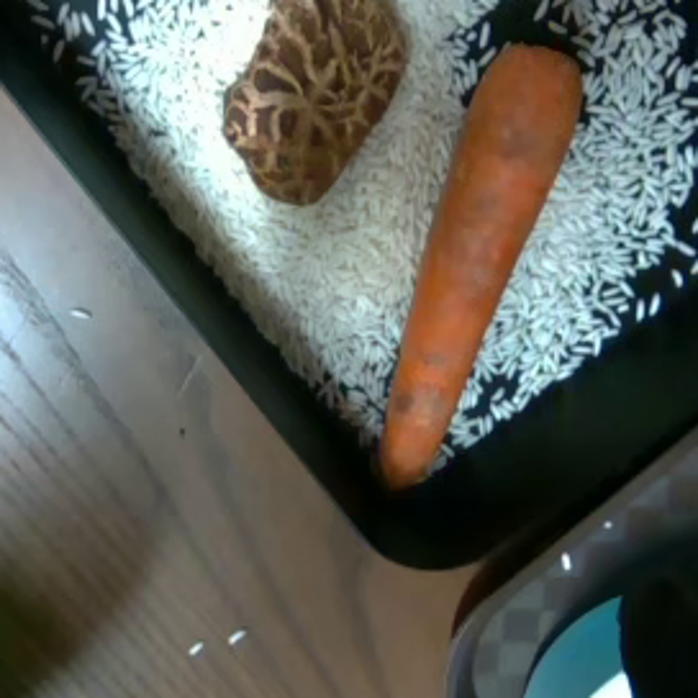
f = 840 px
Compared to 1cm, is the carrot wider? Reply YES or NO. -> YES.
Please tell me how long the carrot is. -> About 13.1cm.
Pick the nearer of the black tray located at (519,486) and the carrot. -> Pretty sure it's the carrot.
